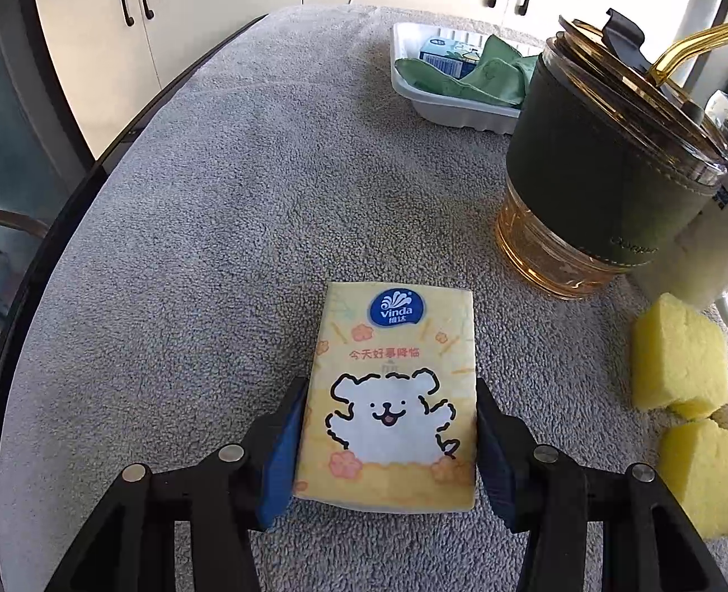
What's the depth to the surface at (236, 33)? I'd say 34.9 centimetres.
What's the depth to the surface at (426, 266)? I'd say 15.3 centimetres.
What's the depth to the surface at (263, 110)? I'd say 22.0 centimetres.
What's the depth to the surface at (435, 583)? I'd say 8.8 centimetres.
